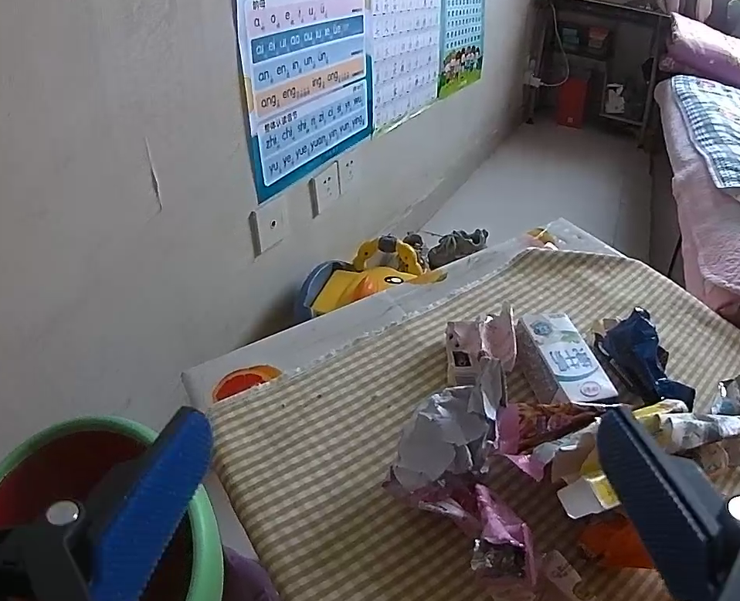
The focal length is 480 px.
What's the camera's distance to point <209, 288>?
77.0 centimeters
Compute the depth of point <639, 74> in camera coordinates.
206.8 centimeters
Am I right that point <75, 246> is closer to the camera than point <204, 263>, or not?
yes
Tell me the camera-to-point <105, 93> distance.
48.0 centimeters
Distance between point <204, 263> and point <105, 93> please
32.8 centimeters
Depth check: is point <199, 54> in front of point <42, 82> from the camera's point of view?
no
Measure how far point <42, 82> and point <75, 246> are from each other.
21.0 centimeters
